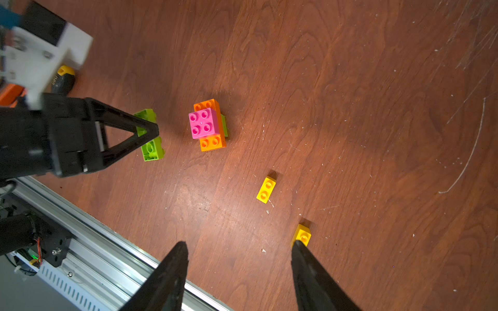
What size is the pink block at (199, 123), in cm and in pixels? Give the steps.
Physical size: about 3.6 cm
Edges: (190, 126), (217, 120)
Size in pixels = sqrt((217 - 190)^2 + (126 - 120)^2) = 28 px
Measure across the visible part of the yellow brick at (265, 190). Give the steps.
Physical size: about 3.2 cm
Edges: (261, 201), (271, 178)
Size in pixels = sqrt((271 - 261)^2 + (201 - 178)^2) = 25 px
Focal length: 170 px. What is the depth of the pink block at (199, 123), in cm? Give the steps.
Distance from the camera = focal length * physical size / size in pixels = 170 * 3.6 / 28 = 21.9 cm
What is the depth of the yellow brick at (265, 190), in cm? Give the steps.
Distance from the camera = focal length * physical size / size in pixels = 170 * 3.2 / 25 = 21.8 cm
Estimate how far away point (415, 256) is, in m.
0.219
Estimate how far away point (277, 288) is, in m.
0.260
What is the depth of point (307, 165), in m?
0.247
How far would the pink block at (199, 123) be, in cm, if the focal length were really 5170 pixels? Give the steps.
Distance from the camera = focal length * physical size / size in pixels = 5170 * 3.6 / 28 = 664.7 cm
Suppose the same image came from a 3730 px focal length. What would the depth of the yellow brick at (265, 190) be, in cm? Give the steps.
Distance from the camera = focal length * physical size / size in pixels = 3730 * 3.2 / 25 = 477.4 cm
